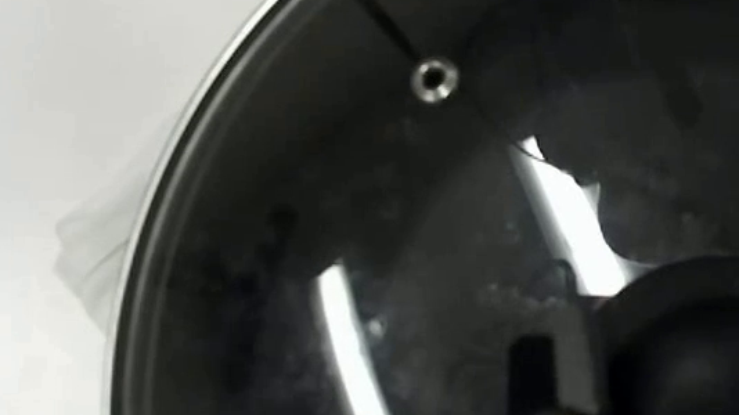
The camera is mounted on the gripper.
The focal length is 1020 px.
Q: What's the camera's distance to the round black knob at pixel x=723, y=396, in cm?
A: About 14.9cm.
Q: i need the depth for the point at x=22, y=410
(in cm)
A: About 36.2cm.
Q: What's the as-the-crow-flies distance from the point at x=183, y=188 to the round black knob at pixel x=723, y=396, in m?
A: About 0.128m.
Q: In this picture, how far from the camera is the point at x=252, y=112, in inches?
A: About 9.1in.
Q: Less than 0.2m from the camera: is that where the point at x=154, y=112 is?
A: No.
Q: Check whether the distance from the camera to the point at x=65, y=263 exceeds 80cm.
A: No.
